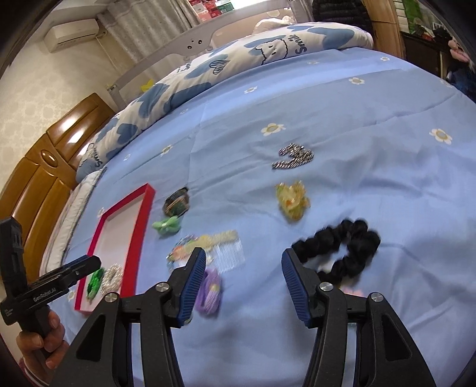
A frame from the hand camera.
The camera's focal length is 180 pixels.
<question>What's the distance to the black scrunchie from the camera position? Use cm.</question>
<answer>15.2</answer>
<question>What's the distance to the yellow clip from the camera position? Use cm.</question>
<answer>18.9</answer>
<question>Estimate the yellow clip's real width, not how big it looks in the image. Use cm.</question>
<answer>3.3</answer>
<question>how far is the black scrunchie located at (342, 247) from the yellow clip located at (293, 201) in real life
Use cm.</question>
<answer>7.1</answer>
